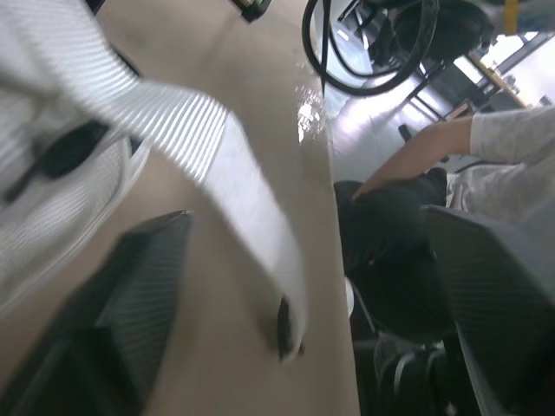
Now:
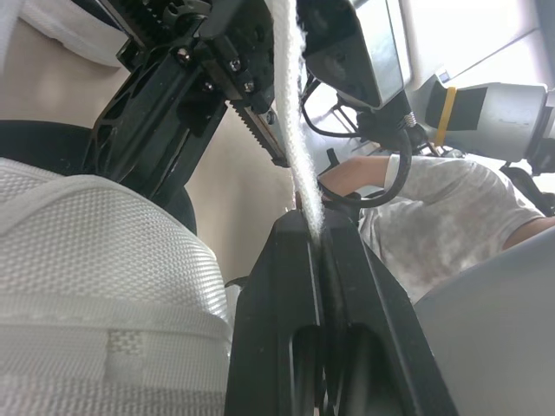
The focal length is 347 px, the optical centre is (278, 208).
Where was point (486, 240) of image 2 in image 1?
out of view
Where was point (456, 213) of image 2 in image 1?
out of view
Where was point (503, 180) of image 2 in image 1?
out of view
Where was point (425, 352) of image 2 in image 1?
on the gripper
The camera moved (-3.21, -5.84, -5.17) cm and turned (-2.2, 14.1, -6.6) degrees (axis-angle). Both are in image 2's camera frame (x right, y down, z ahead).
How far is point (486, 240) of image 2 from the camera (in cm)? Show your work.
Match in image 1: out of view, so can't triangulate
Estimated depth ≈ 85.3 cm
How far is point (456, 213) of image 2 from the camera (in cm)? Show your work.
Match in image 1: out of view, so can't triangulate
Estimated depth ≈ 86.4 cm
